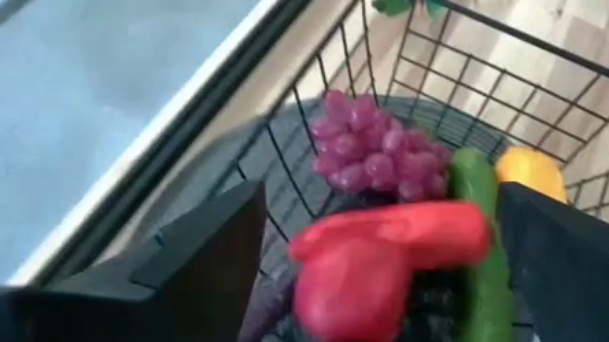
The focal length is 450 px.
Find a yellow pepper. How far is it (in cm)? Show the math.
Pixel: (526, 166)
Opposite edges: (499, 159), (562, 181)
Apparent span = sqrt((562 - 499)**2 + (181 - 159)**2) = 67 px
Physical span ~ 4.6 cm
Depth = focal length * physical span / apparent span = 450 * 4.6 / 67 = 30.9 cm
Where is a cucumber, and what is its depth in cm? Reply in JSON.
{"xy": [486, 328], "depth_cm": 27.7}
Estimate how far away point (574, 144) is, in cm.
38.5
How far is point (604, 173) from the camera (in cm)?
37.4
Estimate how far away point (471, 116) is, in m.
0.369
